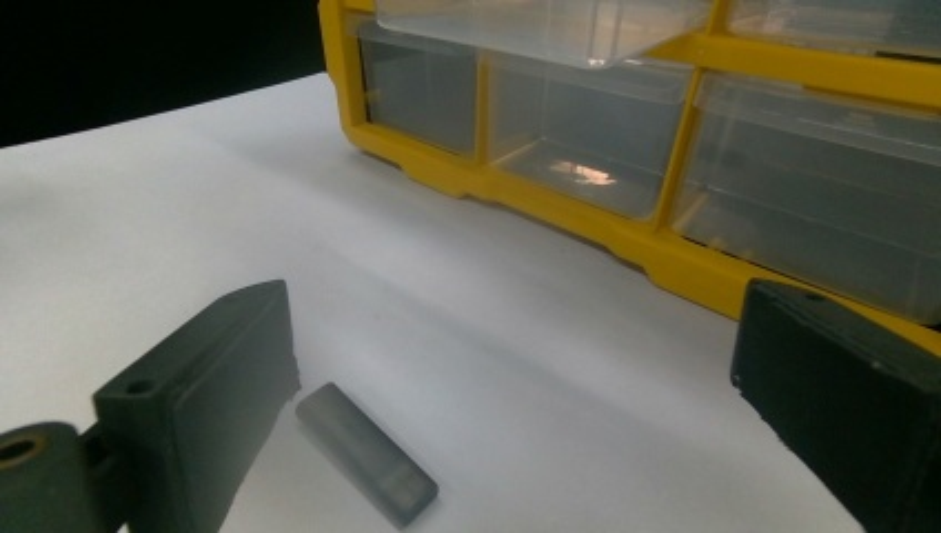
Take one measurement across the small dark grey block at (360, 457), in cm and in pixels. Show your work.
Physical span ≈ 1.8 cm
Endpoints: (346, 472), (383, 434)
Span in pixels = √((383 - 346)² + (472 - 434)²) = 53 px
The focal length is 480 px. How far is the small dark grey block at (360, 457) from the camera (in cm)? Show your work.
Depth = focal length · physical span / span in pixels = 480 · 1.8 / 53 = 16.3 cm
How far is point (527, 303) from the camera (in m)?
0.241
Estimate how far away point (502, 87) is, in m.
0.280
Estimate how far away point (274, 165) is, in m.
0.371
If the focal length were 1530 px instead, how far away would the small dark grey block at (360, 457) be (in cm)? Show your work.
Depth = focal length · physical span / span in pixels = 1530 · 1.8 / 53 = 52.0 cm
